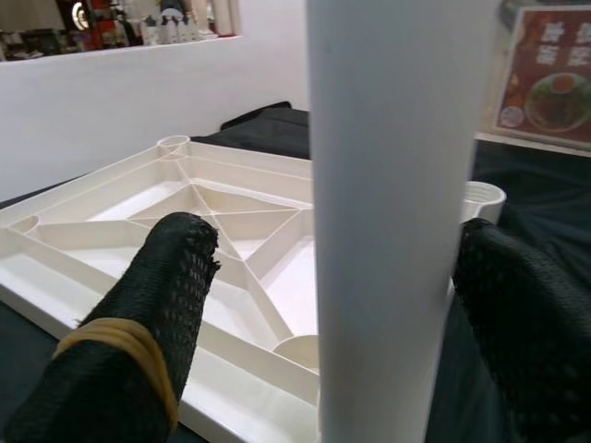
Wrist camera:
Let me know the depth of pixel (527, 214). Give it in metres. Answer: 0.397 m.
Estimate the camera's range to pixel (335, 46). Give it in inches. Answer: 2.5 in.
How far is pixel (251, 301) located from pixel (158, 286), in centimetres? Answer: 23.7 cm.
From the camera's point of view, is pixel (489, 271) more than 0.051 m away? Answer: Yes.
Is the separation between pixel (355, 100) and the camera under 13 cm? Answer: Yes.
